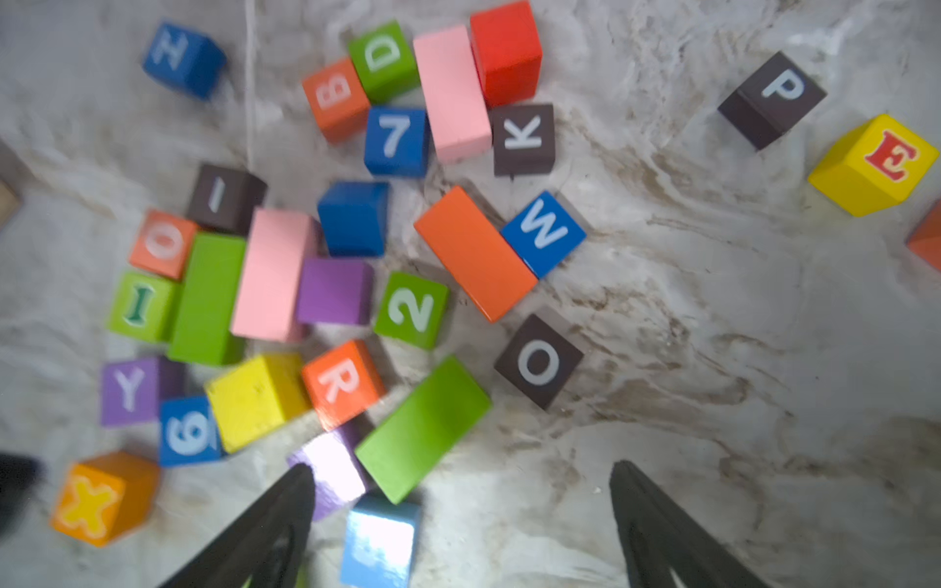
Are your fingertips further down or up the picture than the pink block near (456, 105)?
Down
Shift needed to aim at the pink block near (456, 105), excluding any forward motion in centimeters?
Left: 0.5 cm, up: 9.2 cm
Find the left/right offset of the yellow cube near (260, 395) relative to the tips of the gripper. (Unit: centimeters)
Left: 8.7 cm
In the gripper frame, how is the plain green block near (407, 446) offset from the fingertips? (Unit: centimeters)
Left: 2.6 cm, down: 3.5 cm, forward: 4.0 cm
